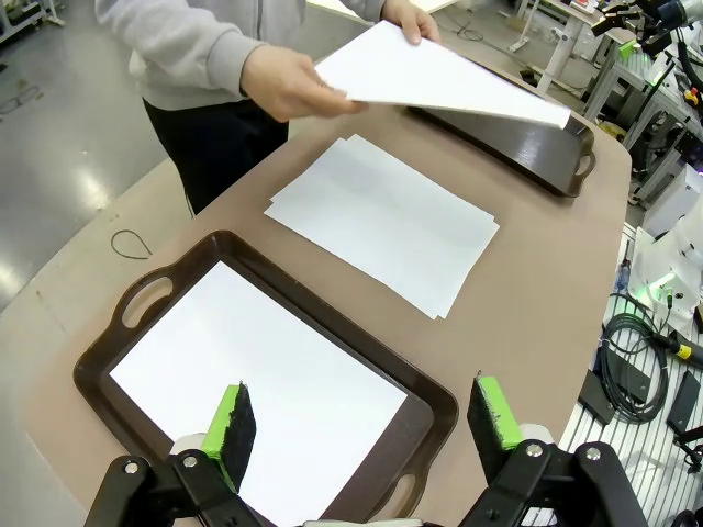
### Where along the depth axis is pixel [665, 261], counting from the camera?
around 68.2 cm

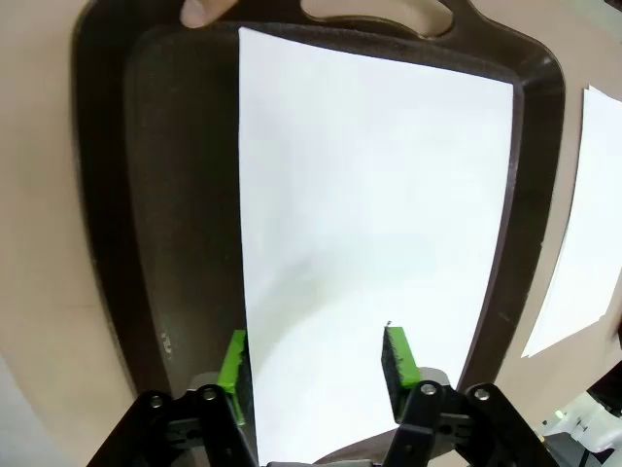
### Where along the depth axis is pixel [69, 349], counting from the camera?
around 17.9 cm

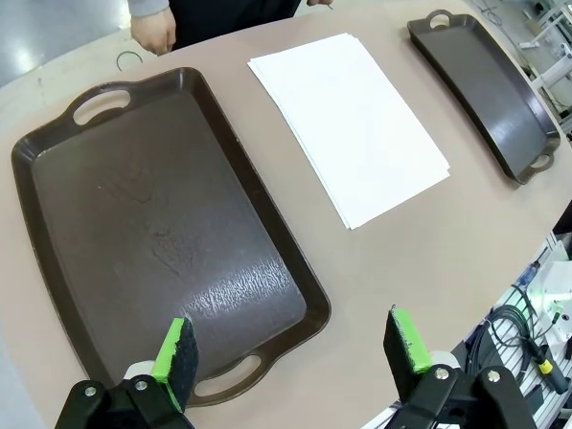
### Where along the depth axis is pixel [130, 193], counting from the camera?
around 39.6 cm

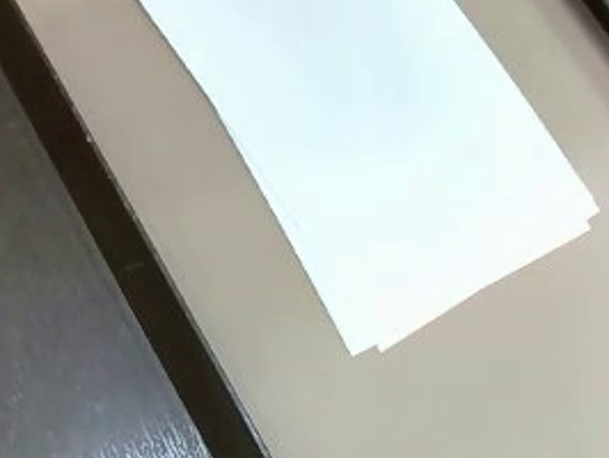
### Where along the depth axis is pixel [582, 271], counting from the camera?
around 53.7 cm

